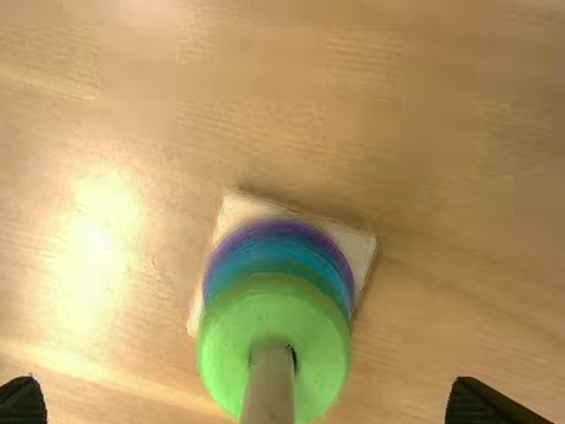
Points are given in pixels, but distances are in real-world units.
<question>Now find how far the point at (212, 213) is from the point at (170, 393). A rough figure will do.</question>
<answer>Approx. 12 cm.</answer>
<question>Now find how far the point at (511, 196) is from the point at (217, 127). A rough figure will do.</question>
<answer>Approx. 17 cm.</answer>
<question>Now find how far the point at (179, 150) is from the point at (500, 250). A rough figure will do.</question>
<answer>Approx. 19 cm.</answer>
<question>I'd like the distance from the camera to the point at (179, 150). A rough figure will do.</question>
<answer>Approx. 26 cm.</answer>
